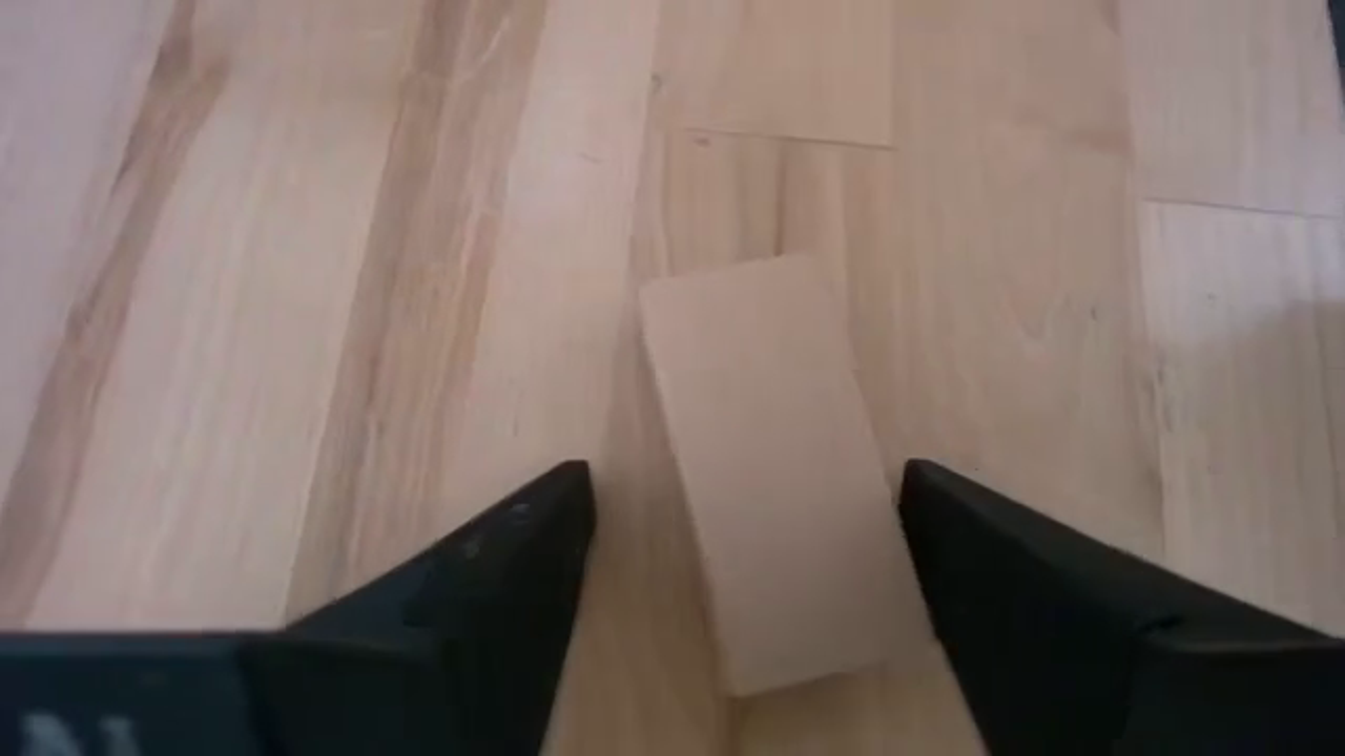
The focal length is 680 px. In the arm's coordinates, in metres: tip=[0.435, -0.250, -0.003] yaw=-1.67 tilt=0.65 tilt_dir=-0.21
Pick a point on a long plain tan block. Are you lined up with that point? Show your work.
Long plain tan block: pixel (810, 578)
Spot straight below the gripper: (740, 503)
Offset right in the picture ≈ 0.007 m
Offset up in the picture ≈ -0.011 m
Picture right, in the arm's axes = (cos(yaw), sin(yaw)) = (cos(-1.67), sin(-1.67)) = (-0.099, -0.995)
Picture up, in the arm's axes = (-sin(yaw), cos(yaw)) = (0.995, -0.099)
Move = offset right · picture right + offset up · picture up = 0.007 · (-0.099, -0.995) + (-0.011) · (0.995, -0.099) = (-0.012, -0.006) m
Target = tip + move = (0.435, -0.250) + (-0.012, -0.006) = (0.423, -0.256) m
Distance to move = √((-0.012)² + (-0.006)²) = 0.013 m
Lined up (within 0.02 m)? 0.013 < 0.02, so yes
